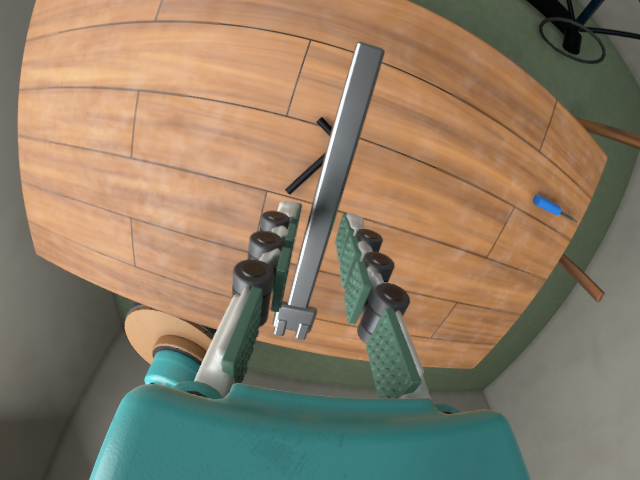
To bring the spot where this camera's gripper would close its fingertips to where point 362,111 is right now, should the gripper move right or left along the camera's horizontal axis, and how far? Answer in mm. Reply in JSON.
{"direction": "right", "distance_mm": 23}

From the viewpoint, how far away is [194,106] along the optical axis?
340 mm

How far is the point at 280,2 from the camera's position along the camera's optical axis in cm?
26.8

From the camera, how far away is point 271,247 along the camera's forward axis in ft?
0.355

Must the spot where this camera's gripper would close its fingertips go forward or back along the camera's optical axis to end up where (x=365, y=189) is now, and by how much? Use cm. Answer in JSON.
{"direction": "forward", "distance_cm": 25.8}

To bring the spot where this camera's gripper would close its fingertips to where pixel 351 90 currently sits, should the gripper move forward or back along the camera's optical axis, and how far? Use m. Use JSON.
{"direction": "back", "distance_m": 0.026}

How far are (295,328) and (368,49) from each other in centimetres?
19.7

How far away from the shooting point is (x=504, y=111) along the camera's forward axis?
1.096 feet

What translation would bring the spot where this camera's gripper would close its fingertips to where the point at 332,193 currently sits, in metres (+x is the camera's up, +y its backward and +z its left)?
(0.026, -0.003, -0.008)

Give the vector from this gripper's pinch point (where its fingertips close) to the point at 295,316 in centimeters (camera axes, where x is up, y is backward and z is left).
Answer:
(-5.9, -4.7, 1.8)

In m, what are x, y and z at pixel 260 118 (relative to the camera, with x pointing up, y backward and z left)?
(0.176, -0.354, 0.086)

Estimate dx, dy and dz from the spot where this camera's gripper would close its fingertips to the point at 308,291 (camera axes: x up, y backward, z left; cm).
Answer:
(-3.8, -3.7, 0.8)

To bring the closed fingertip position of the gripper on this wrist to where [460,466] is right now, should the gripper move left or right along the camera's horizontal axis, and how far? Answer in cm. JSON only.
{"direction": "right", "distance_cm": 2.5}

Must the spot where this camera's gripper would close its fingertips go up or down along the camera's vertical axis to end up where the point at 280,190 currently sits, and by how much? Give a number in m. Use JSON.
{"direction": "up", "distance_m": 0.076}

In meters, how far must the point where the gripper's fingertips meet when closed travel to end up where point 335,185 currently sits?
0.031

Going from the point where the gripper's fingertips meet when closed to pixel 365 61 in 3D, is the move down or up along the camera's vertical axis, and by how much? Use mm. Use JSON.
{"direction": "up", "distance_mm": 92}

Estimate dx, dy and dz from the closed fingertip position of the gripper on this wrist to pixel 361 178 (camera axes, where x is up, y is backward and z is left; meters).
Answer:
(0.093, -0.249, -0.064)

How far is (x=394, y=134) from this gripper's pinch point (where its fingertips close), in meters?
0.288
